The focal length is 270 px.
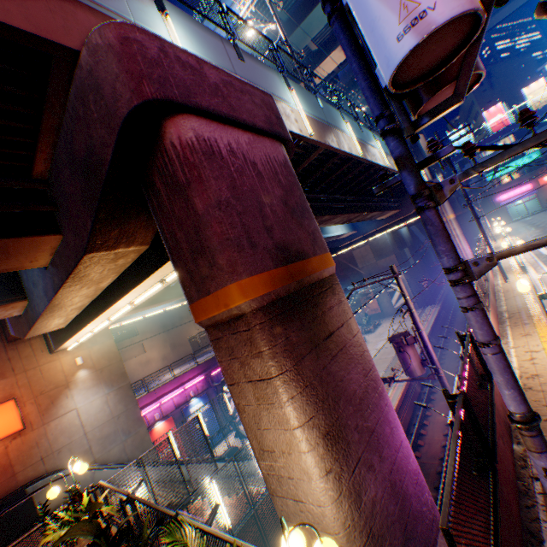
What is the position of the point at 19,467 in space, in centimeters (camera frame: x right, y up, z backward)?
(-1232, -942, -1325)

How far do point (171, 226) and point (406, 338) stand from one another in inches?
387

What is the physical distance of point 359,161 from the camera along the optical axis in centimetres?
1531

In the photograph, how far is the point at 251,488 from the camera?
1275 centimetres

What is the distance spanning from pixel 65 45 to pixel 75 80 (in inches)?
19.2

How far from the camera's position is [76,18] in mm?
4398

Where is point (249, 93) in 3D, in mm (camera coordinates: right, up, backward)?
(-526, 3885, -5906)

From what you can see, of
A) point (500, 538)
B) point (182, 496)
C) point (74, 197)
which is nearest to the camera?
point (500, 538)

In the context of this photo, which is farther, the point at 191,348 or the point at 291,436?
the point at 191,348

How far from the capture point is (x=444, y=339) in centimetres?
3006

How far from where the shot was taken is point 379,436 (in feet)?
17.1

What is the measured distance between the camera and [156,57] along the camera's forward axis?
4.18 meters

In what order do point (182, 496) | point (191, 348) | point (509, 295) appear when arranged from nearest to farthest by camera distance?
point (182, 496), point (509, 295), point (191, 348)

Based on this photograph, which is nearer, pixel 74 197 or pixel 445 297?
pixel 74 197

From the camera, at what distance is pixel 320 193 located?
17078 millimetres

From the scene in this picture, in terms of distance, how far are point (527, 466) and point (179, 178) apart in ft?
26.1

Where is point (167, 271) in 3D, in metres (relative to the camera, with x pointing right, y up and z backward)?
(-2.86, 0.06, -7.41)

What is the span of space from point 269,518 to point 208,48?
1753cm

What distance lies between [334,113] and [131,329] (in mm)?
43052

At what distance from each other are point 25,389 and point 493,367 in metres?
19.8

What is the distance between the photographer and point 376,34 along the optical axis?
242cm

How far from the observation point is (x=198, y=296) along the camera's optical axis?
4539mm

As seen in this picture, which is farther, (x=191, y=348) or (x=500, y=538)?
(x=191, y=348)
